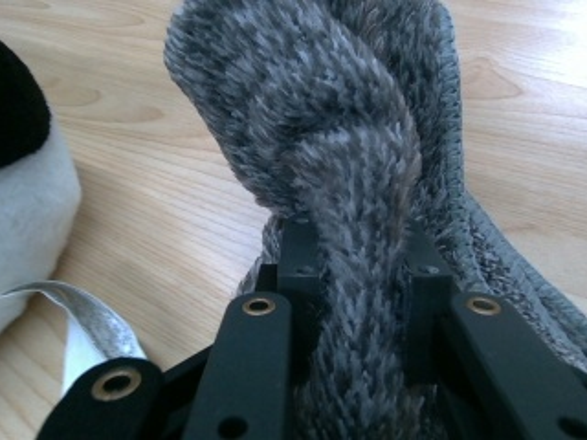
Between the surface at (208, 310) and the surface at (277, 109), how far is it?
9.6 cm

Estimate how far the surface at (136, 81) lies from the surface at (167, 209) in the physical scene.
9.8 cm

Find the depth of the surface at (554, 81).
16.3 cm

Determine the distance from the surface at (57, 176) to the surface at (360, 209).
13.3 cm

